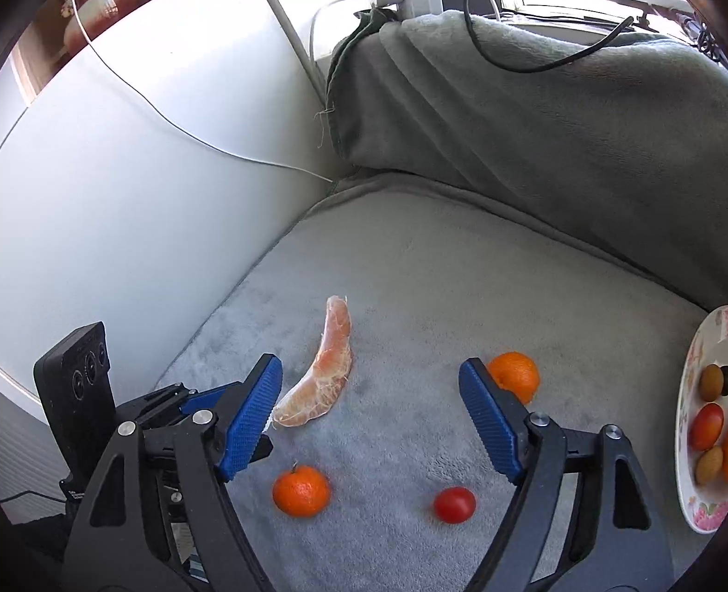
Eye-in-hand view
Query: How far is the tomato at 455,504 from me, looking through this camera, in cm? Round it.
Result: Approx. 12 cm.
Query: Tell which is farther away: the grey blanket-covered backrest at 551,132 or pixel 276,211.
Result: Pixel 276,211.
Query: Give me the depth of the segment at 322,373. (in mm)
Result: Approx. 200 mm.
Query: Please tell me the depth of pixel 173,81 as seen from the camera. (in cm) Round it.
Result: Approx. 19 cm.
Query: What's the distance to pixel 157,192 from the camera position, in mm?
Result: Approx. 240 mm.
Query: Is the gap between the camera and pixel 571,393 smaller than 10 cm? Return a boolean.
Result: False
